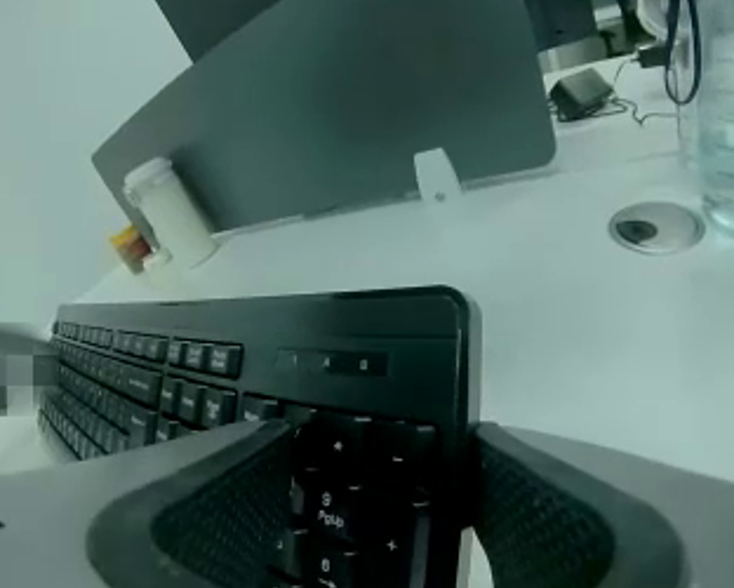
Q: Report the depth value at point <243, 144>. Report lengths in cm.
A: 42.6 cm.
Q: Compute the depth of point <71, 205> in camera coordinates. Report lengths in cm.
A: 100.3 cm.
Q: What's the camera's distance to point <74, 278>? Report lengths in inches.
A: 39.2 in.
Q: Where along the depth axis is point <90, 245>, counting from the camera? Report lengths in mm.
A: 1043 mm.
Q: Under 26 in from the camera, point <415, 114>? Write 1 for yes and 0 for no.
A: 1
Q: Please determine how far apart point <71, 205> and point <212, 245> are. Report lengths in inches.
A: 36.1 in.
